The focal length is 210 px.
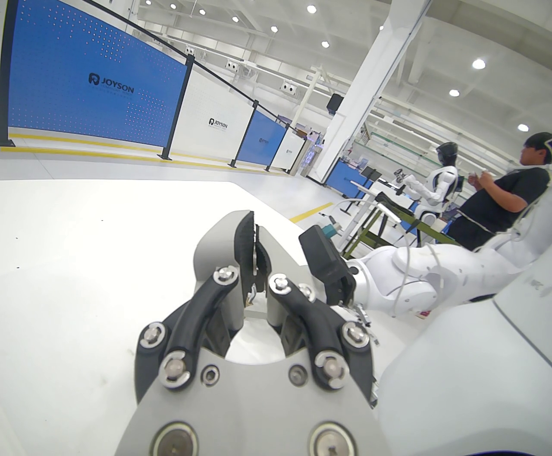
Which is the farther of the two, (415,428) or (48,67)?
(48,67)

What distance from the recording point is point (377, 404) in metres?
0.348

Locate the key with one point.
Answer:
(255,263)

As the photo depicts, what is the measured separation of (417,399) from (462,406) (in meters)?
0.068

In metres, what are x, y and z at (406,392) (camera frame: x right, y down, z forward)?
(0.239, 0.265, 0.315)

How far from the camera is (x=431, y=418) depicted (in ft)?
0.845

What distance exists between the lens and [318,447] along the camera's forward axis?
5.3 centimetres

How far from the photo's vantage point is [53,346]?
0.186 m

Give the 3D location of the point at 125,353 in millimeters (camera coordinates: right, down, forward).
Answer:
(-148, 133, 216)

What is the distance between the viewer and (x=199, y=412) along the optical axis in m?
0.060

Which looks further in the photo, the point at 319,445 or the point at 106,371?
the point at 106,371

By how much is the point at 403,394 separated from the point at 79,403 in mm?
440

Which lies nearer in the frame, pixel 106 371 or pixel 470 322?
pixel 106 371

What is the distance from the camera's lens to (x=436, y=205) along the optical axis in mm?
1960

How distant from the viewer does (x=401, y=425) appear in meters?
0.285

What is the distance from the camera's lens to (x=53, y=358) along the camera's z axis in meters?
0.179

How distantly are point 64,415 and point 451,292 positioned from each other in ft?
1.877

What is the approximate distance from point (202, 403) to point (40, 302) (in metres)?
0.275
